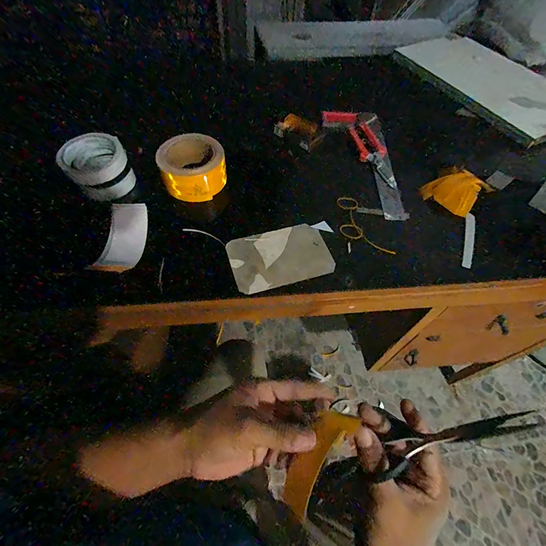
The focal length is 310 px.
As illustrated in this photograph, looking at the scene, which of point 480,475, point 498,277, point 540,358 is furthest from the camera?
point 540,358

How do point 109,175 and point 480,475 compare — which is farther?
point 480,475

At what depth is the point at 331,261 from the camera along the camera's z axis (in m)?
0.465

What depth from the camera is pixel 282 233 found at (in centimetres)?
49.1

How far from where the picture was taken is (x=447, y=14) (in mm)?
924

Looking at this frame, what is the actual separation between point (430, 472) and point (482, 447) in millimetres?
971

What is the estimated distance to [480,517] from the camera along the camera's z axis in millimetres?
891

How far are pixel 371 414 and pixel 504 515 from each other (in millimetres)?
1016

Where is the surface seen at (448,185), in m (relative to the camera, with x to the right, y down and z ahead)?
(0.301, -0.151, 0.527)

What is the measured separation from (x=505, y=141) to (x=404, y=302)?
1.457ft

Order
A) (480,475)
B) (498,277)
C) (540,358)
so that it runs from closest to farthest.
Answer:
(498,277), (480,475), (540,358)

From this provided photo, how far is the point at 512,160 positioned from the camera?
60.4 centimetres

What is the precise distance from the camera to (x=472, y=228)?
512 millimetres

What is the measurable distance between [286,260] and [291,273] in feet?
0.076

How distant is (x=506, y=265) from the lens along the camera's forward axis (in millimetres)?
474

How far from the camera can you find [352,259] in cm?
46.9

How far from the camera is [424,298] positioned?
46.9 centimetres

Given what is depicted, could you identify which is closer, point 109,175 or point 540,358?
point 109,175

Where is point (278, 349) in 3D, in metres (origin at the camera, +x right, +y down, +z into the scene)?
(0.020, 0.289, 1.161)

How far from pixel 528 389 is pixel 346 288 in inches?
42.21

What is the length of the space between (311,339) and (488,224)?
73.7cm

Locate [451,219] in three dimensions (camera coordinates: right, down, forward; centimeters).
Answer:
(29.9, -8.9, 51.5)
